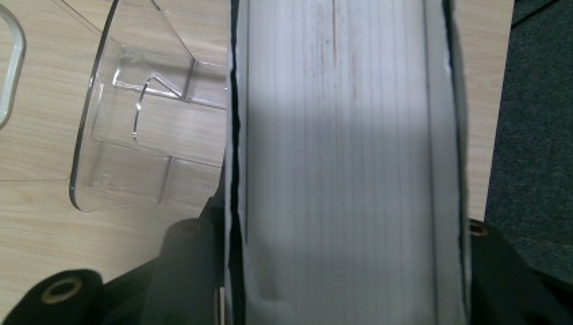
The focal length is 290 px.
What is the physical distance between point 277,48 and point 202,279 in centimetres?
5.2

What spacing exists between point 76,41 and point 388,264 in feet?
1.167

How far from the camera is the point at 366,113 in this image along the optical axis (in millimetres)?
63

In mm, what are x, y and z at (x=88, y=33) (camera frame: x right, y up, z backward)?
(-198, 129, -292)

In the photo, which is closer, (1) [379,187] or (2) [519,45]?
(1) [379,187]

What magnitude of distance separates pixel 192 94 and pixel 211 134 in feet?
0.146

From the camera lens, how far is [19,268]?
281 millimetres

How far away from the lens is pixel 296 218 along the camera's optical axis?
0.208ft

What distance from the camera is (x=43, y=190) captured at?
28.4 centimetres

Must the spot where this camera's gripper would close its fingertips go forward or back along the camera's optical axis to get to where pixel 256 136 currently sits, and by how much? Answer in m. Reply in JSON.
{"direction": "back", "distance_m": 0.048}

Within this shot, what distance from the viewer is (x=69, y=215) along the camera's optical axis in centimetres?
28.2

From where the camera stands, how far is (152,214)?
11.07 inches

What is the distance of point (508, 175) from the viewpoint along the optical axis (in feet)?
3.116

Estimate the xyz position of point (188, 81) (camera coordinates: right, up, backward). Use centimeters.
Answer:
(-9.5, 7.8, -28.7)

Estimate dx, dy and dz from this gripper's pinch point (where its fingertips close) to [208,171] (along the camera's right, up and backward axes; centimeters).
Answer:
(-8.3, -0.2, -17.0)

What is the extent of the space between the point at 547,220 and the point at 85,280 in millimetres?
1257

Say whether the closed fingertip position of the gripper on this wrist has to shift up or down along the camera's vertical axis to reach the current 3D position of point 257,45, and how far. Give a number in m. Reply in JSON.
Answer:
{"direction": "up", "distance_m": 0.033}

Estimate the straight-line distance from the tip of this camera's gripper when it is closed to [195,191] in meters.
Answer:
0.195

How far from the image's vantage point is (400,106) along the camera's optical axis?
0.063 metres

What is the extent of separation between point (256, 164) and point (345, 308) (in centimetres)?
3.6

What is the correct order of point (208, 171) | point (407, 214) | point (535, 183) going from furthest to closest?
point (535, 183) → point (208, 171) → point (407, 214)

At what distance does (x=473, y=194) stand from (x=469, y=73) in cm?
11.7

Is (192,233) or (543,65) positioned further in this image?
(543,65)

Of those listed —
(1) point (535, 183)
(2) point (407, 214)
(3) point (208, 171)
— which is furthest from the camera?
(1) point (535, 183)

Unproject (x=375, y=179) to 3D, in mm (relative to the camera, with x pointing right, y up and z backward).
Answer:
(19, -4, -62)

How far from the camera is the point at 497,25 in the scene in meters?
0.287

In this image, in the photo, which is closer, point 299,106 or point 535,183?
point 299,106
